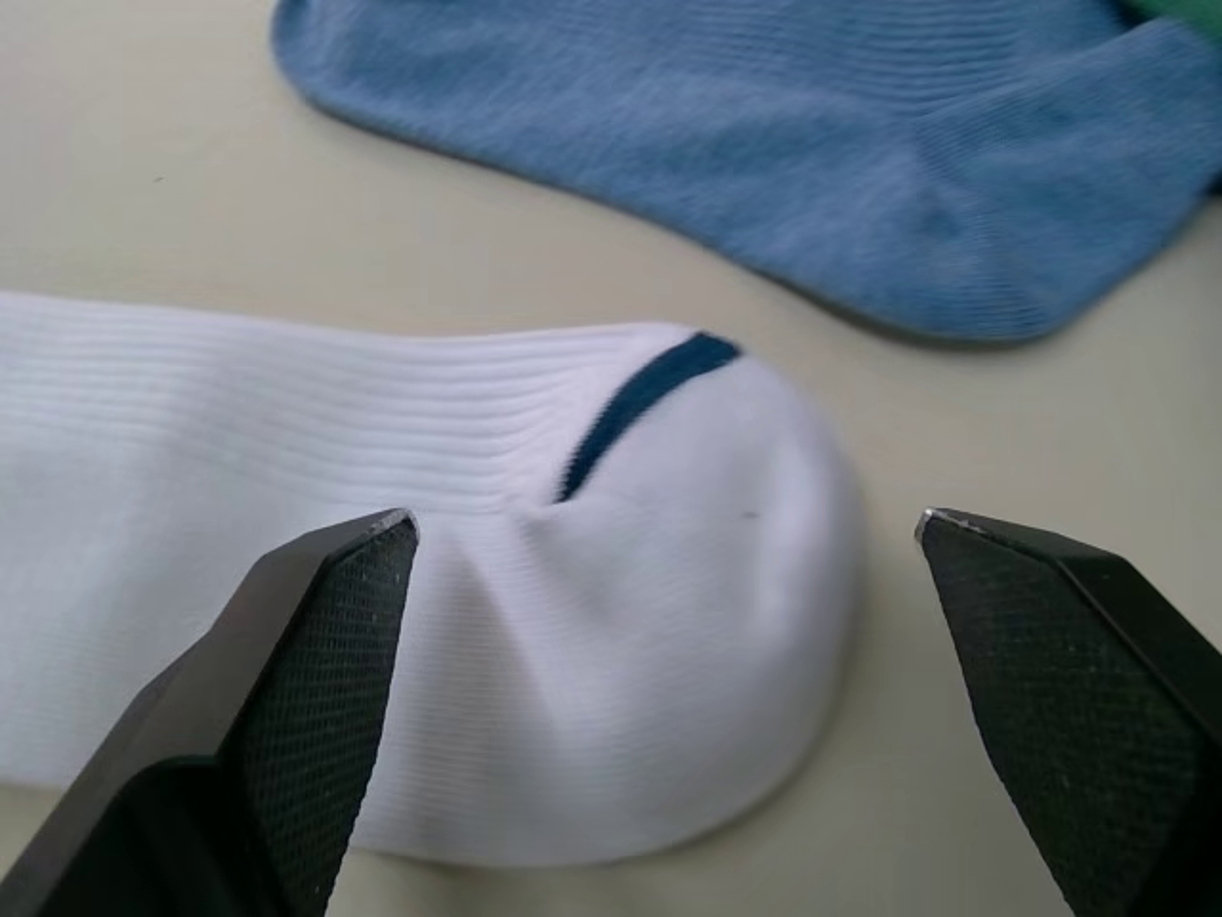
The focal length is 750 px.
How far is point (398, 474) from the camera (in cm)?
12.5
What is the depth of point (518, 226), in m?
0.155
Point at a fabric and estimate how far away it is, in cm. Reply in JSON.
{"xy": [944, 167], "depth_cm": 13.9}
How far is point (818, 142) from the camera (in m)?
0.145
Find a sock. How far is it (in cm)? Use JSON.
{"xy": [631, 501], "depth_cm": 10.2}
